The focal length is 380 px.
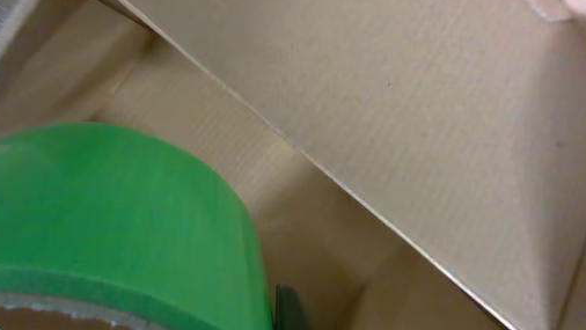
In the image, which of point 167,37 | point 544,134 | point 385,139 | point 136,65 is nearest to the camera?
point 167,37

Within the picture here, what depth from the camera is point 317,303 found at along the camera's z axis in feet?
0.754

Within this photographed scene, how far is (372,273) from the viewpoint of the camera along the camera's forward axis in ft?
0.750

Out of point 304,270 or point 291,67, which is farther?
point 304,270

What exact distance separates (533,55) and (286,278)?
163 mm

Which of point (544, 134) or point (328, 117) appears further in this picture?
point (544, 134)

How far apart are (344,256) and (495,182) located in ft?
0.361

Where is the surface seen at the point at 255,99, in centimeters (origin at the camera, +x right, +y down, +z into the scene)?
(-1.1, -1.8, 10.4)

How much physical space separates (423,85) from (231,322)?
99 millimetres

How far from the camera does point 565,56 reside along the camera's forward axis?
15.8 cm

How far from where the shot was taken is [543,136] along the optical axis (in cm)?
14.6

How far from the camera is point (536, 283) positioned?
13.4 centimetres

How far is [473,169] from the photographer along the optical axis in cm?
13.1

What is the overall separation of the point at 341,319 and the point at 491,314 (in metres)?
0.119

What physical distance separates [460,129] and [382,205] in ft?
0.135

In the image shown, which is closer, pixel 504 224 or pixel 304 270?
pixel 504 224

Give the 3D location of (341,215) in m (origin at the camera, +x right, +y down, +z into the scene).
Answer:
(0.027, 0.029, 0.220)

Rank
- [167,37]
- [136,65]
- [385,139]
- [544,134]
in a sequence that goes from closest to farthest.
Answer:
[167,37] → [385,139] → [544,134] → [136,65]

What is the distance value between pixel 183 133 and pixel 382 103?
11.8cm

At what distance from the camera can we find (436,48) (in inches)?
5.20

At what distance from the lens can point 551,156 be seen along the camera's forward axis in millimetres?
146

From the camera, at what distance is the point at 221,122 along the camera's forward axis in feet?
0.660

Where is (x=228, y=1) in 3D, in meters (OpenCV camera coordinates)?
(-0.018, -0.046, 0.104)
